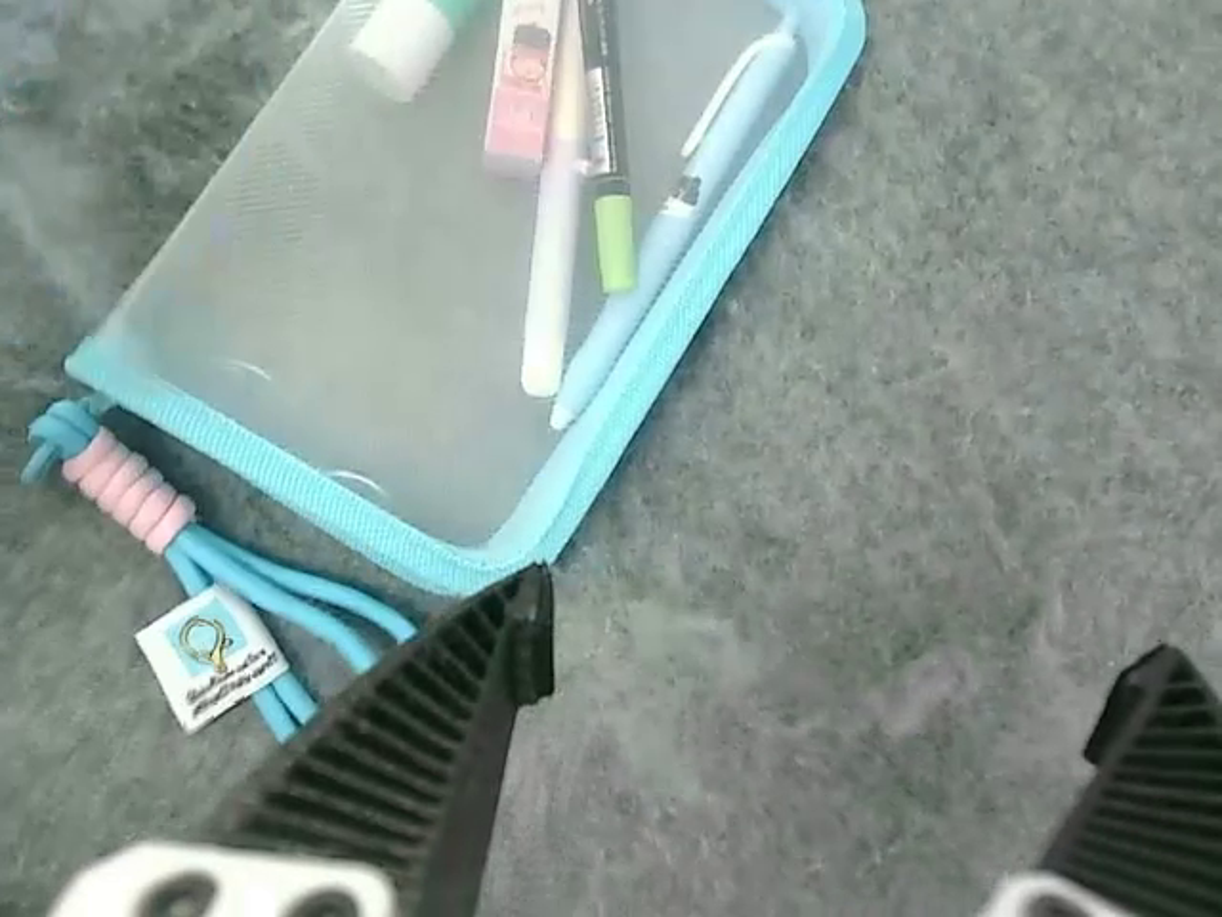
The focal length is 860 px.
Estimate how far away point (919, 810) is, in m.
0.257
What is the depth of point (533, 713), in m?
0.239
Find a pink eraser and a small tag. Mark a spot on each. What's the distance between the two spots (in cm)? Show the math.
Pink eraser: pixel (522, 86), depth ≈ 24.5 cm
Small tag: pixel (210, 654), depth ≈ 22.5 cm
Offset in the image plane ≈ 17.5 cm
Depth offset = 24.5 - 22.5 = 2.0 cm
Distance = √(offset in the image plane² + depth offset²) = √(17.5² + 2.0²) = 17.6 cm
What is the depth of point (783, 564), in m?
0.253
